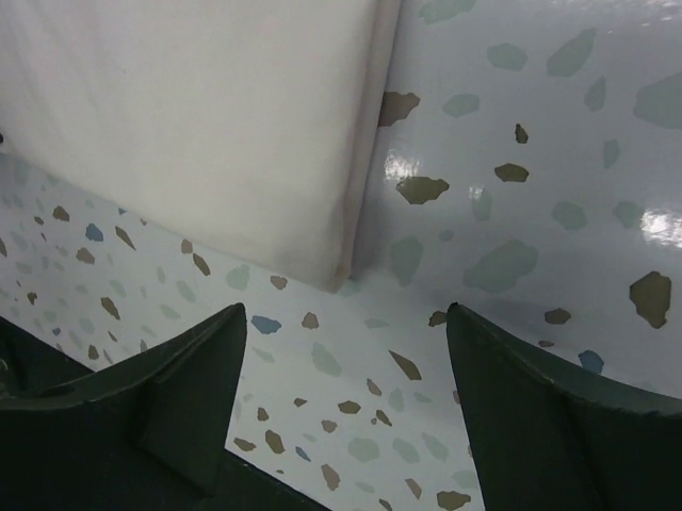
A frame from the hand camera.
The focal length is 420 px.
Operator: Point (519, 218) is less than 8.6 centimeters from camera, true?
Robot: no
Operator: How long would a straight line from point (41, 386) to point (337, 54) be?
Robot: The distance separating point (41, 386) and point (337, 54) is roughly 43.6 centimeters.
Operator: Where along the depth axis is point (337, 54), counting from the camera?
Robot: The camera is separated from point (337, 54) by 13.6 centimeters.
